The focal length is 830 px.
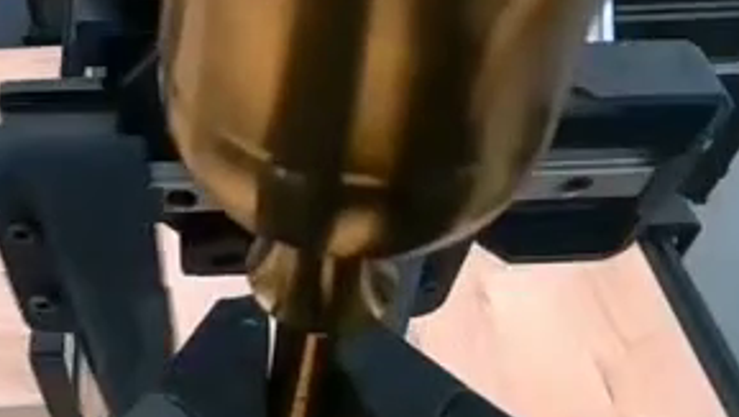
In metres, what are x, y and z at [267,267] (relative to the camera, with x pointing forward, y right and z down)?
(0.083, -0.011, 0.006)

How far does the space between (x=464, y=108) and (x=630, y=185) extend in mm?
128

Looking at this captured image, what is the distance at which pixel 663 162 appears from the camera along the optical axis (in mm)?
180

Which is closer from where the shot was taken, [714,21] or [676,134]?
[676,134]

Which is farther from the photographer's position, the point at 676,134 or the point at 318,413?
the point at 676,134

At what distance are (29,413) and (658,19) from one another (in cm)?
57.1

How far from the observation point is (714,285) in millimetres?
1578

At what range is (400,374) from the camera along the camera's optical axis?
3.20 inches

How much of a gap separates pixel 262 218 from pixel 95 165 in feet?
0.234

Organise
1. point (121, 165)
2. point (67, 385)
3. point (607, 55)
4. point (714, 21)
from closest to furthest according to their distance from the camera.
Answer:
point (121, 165), point (607, 55), point (67, 385), point (714, 21)

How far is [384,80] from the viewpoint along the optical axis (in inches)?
2.45

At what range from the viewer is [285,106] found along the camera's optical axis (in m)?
0.065

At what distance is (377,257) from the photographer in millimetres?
76

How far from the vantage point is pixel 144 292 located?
0.139m

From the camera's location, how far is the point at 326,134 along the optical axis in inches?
2.61

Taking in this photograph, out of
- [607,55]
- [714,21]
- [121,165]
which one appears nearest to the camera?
[121,165]

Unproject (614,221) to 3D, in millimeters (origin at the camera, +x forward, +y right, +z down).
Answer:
(197, 53, 3)

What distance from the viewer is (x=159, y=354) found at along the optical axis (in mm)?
139

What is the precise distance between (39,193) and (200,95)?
7.7 cm

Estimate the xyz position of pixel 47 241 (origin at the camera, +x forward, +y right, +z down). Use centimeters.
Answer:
(14.0, -5.7, 0.6)

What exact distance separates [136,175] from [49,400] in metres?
0.150

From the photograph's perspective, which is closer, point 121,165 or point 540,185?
point 121,165
